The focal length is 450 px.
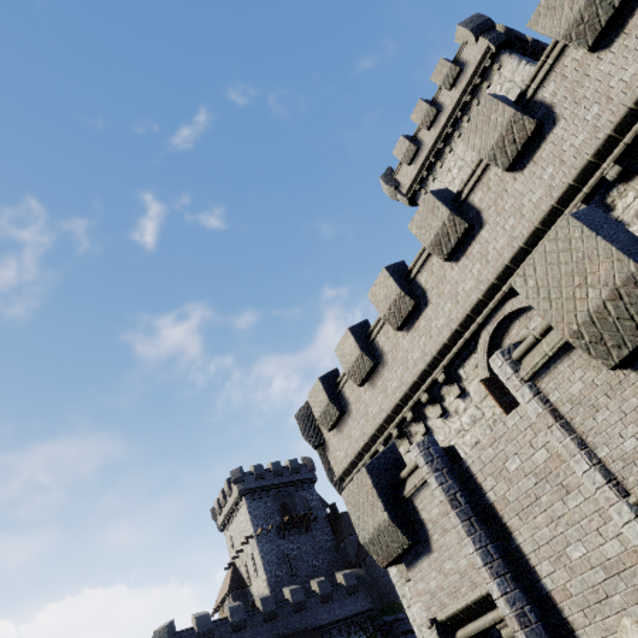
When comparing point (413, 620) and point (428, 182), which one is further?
point (428, 182)

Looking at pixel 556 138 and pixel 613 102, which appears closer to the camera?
pixel 613 102

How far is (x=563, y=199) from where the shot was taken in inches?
437

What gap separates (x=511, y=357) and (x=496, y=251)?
5229mm

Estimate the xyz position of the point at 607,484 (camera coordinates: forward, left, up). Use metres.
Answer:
(6.94, -4.01, -2.27)

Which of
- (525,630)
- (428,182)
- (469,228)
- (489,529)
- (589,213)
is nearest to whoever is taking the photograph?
(589,213)

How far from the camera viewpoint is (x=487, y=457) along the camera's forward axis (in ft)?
30.4

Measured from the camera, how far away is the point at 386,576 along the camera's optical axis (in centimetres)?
5014

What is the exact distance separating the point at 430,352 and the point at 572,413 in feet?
23.9

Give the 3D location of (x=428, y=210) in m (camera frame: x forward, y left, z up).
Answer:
(13.96, -3.31, 3.36)

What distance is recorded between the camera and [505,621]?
8.61 metres

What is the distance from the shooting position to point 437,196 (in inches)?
544

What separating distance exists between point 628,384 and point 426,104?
86.7 feet

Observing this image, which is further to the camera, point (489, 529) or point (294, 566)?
point (294, 566)

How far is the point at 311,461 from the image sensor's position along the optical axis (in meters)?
62.2

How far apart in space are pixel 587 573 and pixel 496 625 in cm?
206

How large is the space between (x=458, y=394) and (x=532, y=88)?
27.9 feet

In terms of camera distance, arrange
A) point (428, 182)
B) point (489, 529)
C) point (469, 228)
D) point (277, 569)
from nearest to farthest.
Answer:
1. point (489, 529)
2. point (469, 228)
3. point (428, 182)
4. point (277, 569)

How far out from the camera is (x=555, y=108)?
11178 millimetres

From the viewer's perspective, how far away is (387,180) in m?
32.0

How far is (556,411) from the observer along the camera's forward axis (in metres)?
7.61

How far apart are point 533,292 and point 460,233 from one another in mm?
6448

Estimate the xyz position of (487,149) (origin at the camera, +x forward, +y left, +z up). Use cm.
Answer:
(1218, -442, 454)
